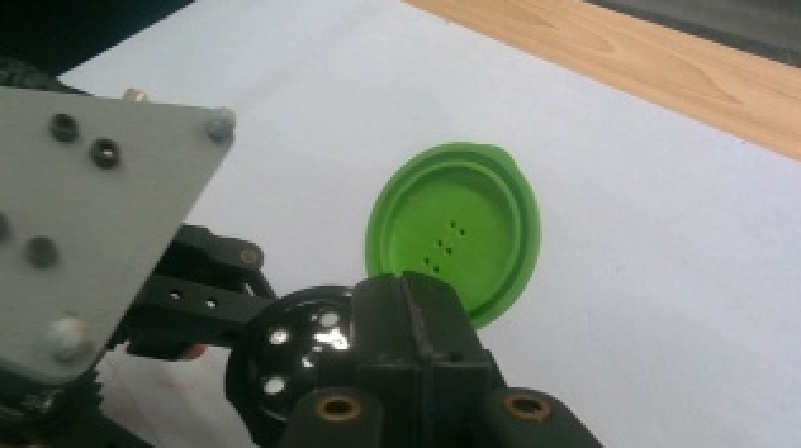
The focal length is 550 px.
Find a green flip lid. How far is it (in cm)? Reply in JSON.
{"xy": [460, 224], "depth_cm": 12.1}
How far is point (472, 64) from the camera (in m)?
0.336
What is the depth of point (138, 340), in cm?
16.0
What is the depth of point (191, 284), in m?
0.145
